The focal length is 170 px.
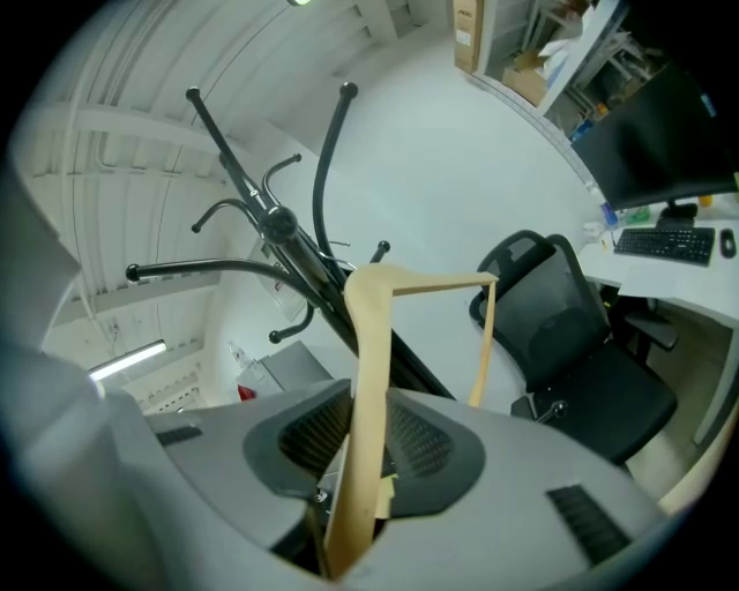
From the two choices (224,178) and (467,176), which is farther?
(224,178)

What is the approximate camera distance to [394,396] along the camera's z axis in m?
0.095

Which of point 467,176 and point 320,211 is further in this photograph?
point 467,176

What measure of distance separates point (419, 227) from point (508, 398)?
1041 millimetres

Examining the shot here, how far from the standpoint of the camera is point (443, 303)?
76.3 centimetres

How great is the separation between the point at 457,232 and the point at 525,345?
600 mm

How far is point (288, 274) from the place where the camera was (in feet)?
0.633

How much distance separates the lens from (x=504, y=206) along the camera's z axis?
697 mm

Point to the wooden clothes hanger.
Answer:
[370, 348]

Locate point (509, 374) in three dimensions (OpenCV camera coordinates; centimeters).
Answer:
(73.0, 41.8, 70.7)

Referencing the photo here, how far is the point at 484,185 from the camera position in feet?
2.329

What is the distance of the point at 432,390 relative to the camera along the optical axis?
183 mm

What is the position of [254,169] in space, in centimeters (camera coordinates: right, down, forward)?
(-80.7, -88.9, 95.5)

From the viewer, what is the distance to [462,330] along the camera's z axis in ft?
2.477

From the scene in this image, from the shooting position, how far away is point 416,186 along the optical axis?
0.804 m

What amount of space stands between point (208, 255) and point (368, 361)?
231.8cm

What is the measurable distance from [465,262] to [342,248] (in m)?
0.619

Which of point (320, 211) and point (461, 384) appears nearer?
point (320, 211)
